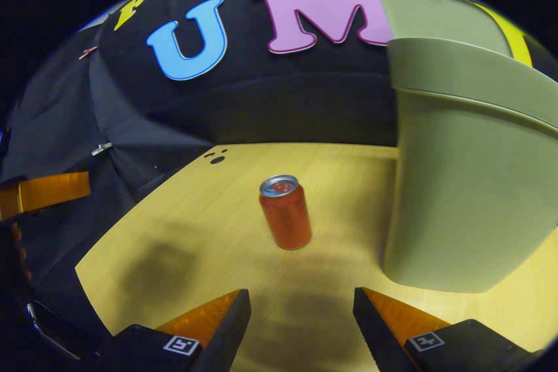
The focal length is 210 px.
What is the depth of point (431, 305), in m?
0.193
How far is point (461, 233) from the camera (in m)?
0.137
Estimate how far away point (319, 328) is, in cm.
20.8
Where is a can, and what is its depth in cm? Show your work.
Location: (282, 191)
Edges: (265, 216), (306, 208)
Size in the image = sqrt((306 - 265)^2 + (216 - 208)^2) = 42 px
Physical size ≈ 5.7 cm
Distance from the camera = focal length * physical size / size in the image = 210 * 5.7 / 42 = 28.5 cm
